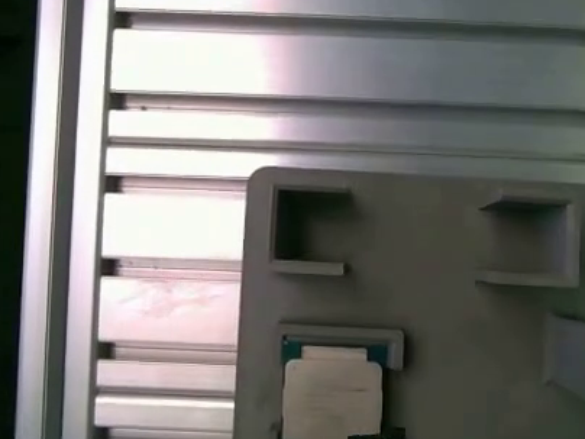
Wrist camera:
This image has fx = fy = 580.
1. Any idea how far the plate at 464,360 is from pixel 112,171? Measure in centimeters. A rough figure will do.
19 cm
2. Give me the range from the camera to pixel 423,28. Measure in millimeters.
275 mm
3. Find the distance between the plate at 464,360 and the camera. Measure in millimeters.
258 mm
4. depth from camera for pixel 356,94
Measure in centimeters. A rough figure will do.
28 cm
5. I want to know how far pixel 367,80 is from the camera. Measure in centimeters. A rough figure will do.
28 cm
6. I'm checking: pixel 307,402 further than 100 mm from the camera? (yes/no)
yes
